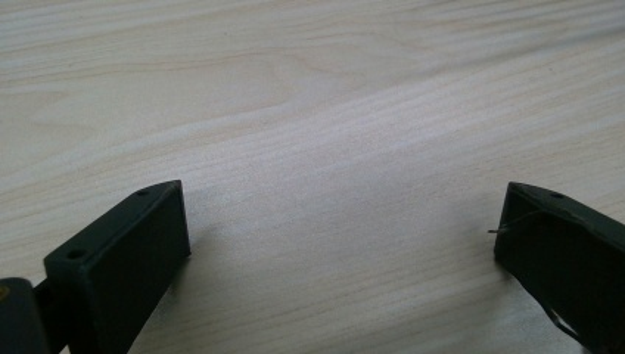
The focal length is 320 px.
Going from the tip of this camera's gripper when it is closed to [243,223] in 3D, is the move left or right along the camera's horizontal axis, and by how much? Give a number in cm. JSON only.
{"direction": "left", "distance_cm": 3.2}

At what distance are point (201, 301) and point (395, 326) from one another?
5.8 cm

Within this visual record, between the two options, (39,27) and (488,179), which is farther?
(39,27)

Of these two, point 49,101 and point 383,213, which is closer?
point 383,213

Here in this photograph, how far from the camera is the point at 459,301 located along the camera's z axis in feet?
0.313

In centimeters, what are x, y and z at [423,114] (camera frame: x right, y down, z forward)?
(4.3, -2.4, 12.4)

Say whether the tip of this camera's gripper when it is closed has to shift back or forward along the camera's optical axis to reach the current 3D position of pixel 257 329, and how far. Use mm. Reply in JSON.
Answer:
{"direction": "back", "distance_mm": 20}

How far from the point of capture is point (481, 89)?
128mm

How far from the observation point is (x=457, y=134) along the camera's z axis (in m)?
0.119

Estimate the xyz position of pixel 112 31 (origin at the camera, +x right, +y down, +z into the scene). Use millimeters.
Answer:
(-91, -66, 145)

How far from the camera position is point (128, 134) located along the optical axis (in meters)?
0.121

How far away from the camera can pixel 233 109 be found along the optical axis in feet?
0.413

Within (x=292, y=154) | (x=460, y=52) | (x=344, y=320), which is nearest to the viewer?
(x=344, y=320)

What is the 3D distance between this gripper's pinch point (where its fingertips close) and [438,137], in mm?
44

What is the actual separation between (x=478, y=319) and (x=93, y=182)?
135 mm

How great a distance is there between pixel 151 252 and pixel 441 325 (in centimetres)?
8.1

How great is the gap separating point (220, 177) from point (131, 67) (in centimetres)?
6.8

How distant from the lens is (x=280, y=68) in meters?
0.134

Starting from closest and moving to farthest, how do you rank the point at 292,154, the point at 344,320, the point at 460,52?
the point at 344,320 → the point at 292,154 → the point at 460,52

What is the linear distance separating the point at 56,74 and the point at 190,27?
0.059 meters

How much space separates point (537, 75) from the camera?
0.431ft

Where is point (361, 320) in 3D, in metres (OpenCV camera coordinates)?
(0.014, 0.042, 0.094)

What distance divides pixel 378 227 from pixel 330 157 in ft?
0.099

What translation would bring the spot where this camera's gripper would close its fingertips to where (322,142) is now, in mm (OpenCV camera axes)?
(-6, -20, 6)

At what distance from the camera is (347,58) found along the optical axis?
0.137 meters

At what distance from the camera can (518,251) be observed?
0.081 meters

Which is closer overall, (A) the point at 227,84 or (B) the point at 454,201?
(B) the point at 454,201
